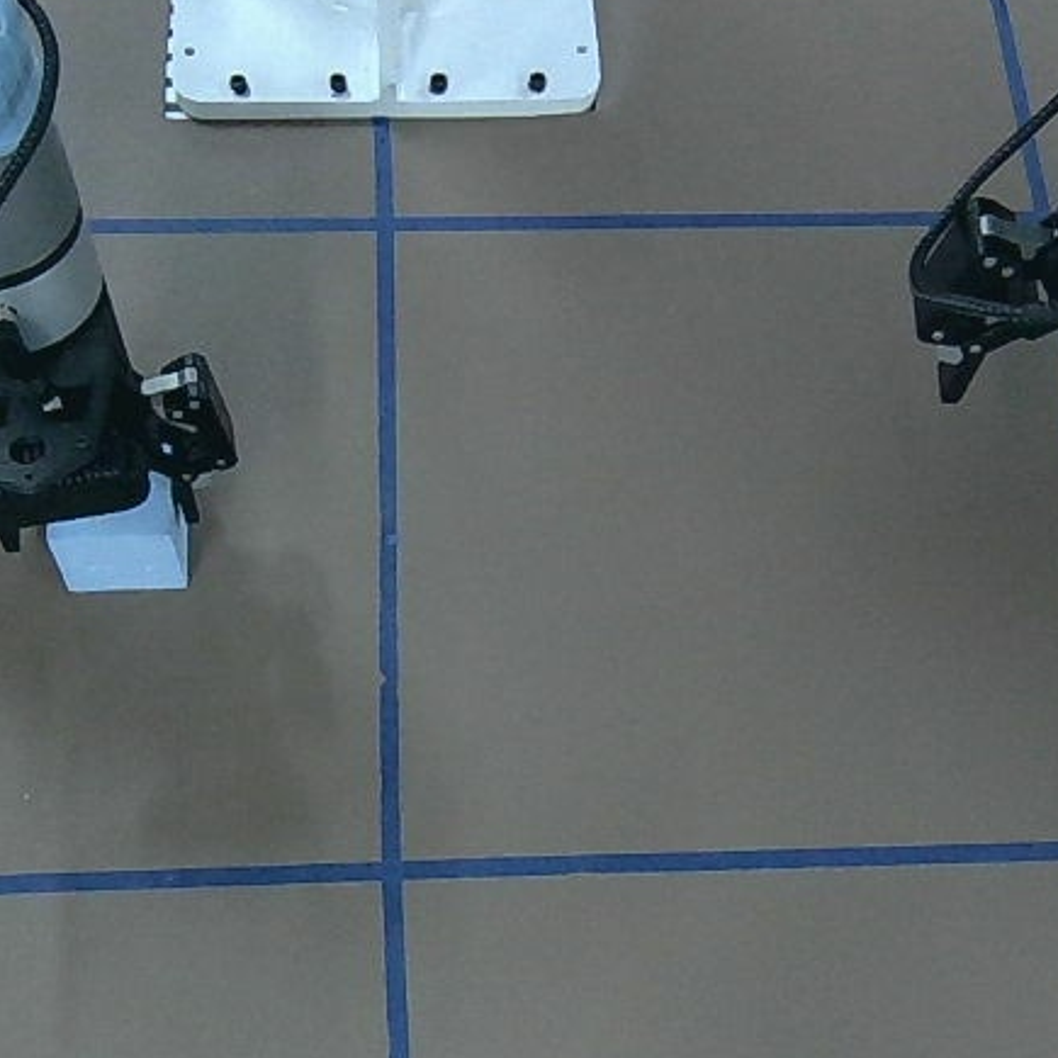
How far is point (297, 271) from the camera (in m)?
0.976
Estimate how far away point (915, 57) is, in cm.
107.0
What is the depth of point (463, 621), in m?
0.891
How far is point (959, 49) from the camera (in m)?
1.071
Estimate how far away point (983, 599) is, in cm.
91.6
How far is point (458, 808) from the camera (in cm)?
84.5
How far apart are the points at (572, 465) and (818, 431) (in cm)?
14.4
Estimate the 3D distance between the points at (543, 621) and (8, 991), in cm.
32.6
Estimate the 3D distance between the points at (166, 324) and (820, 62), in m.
0.450
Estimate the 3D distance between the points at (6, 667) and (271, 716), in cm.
14.1
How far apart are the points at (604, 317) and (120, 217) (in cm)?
29.3
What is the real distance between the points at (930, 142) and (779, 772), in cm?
44.0
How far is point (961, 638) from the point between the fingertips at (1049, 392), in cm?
19.9
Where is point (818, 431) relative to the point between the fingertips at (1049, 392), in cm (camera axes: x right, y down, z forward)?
-6.1, -1.3, 22.1
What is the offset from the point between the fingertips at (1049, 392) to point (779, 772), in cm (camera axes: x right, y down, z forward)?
-9.7, 17.5, 13.2
